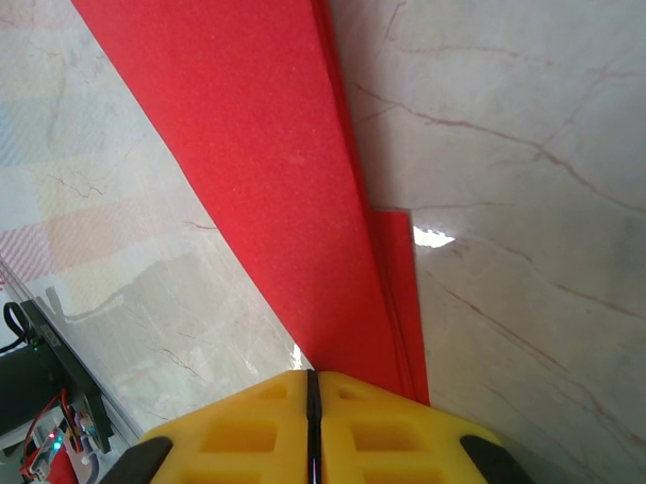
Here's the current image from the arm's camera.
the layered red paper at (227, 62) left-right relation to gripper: Left.
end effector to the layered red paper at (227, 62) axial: 1.4cm.
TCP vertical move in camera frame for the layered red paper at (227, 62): Up.
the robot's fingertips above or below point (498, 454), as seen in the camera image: Above.
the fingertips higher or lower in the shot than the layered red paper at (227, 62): Lower.
